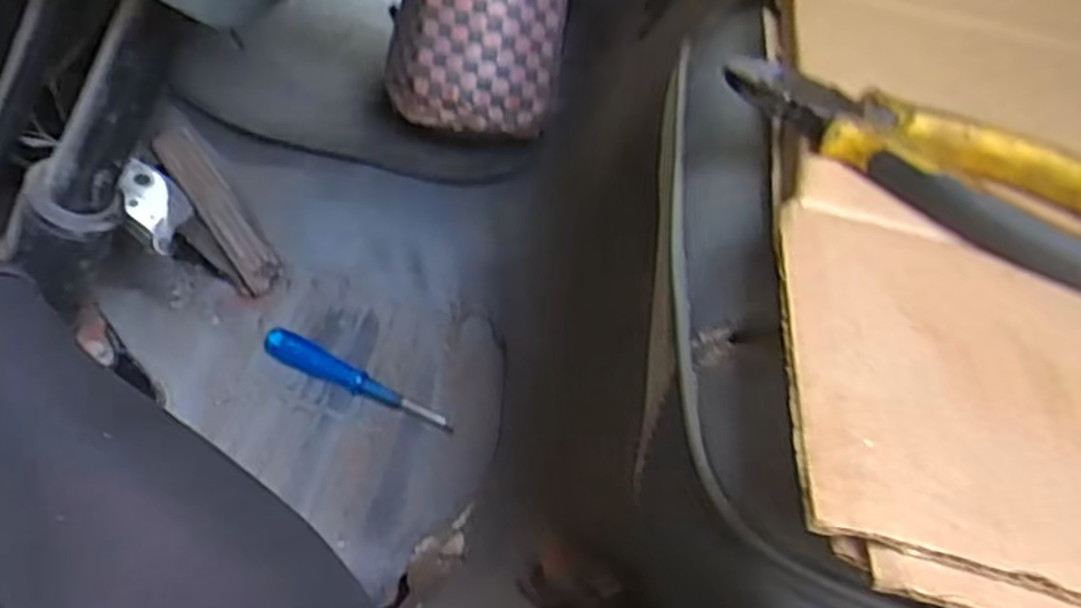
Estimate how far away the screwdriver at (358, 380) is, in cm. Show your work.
Edges: (264, 336), (452, 430)
True size across the line of sight ≈ 18.8 cm
Size in the image = sqrt((452 - 264)^2 + (430 - 336)^2) = 210 px
Focal length ≈ 830 px
Depth = focal length * true size / size in the image = 830 * 18.8 / 210 = 74.3 cm
